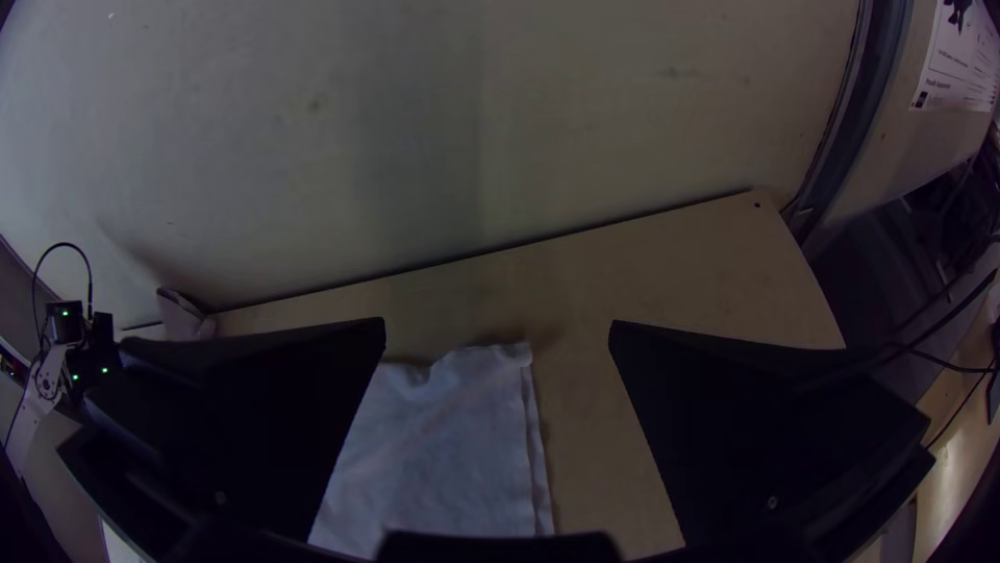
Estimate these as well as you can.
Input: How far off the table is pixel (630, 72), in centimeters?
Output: 14.5 cm
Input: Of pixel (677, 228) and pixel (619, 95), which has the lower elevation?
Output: pixel (677, 228)
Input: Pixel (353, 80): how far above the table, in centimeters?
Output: 19.0 cm
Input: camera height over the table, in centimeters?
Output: 27.3 cm
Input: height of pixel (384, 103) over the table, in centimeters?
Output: 16.5 cm
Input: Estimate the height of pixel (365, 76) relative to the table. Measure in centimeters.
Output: 19.0 cm
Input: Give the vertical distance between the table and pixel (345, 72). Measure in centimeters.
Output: 19.8 cm
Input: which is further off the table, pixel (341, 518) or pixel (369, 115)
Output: pixel (369, 115)
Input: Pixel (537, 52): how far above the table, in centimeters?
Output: 17.2 cm
